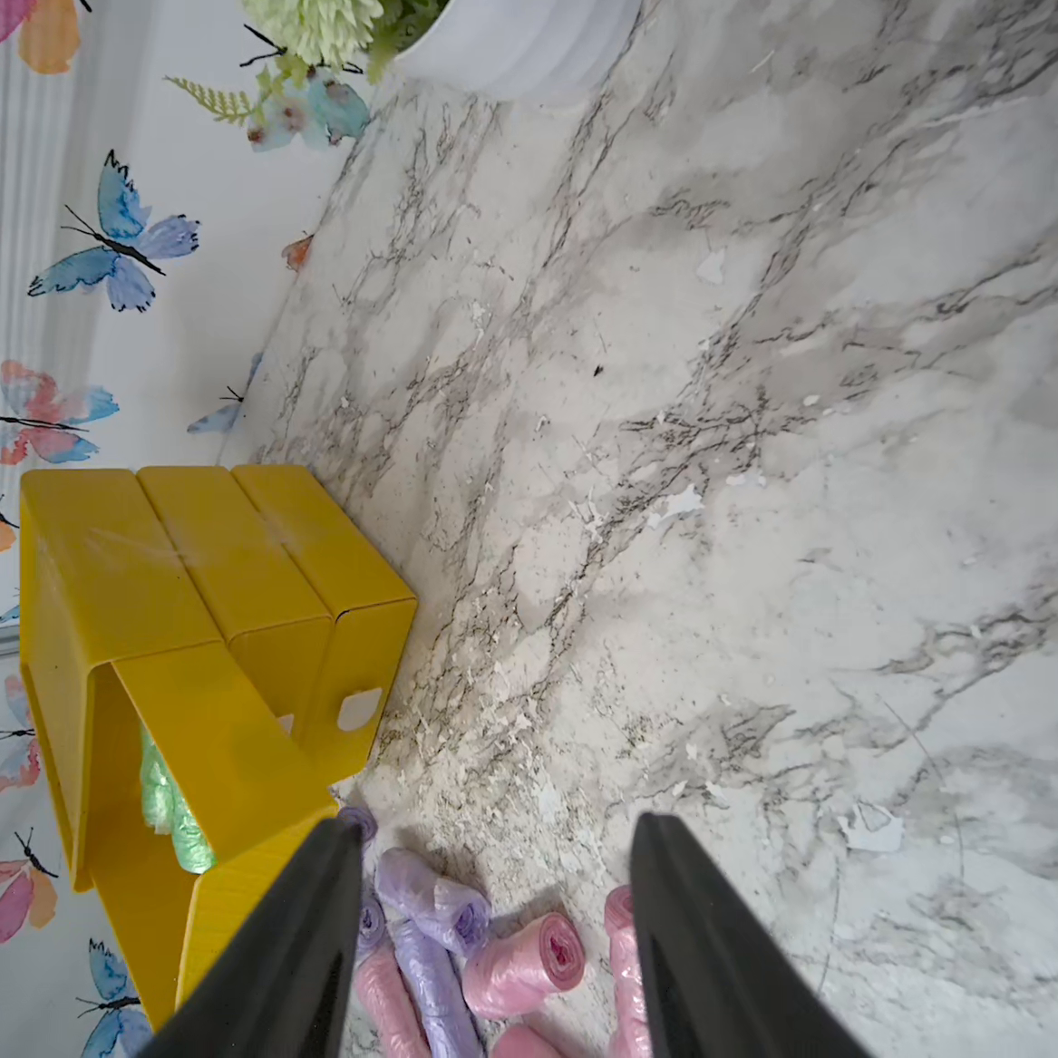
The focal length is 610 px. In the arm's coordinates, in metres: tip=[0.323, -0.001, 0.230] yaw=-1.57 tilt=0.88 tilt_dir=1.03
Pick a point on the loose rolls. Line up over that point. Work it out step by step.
Loose rolls: at (519, 960)
Spot straight below the gripper: (876, 622)
Error right in the image ≈ -0.176 m
Error up in the image ≈ -0.225 m
Image right, in the arm's axes = (cos(yaw), sin(yaw)) = (cos(-1.57), sin(-1.57)) = (0.001, -1.000)
Image up, in the arm's axes = (-sin(yaw), cos(yaw)) = (1.000, 0.001)
Move = error right × image right + error up × image up = -0.176 × (0.001, -1.000) + (-0.225) × (1.000, 0.001) = (-0.225, 0.176) m
Goal = tip + move = (0.323, -0.001) + (-0.225, 0.176) = (0.098, 0.175) m
Length of the move = √((-0.225)² + 0.176²) = 0.286 m
Lined up to begin with (within 0.02 m)? 0.286 ≥ 0.02, so no
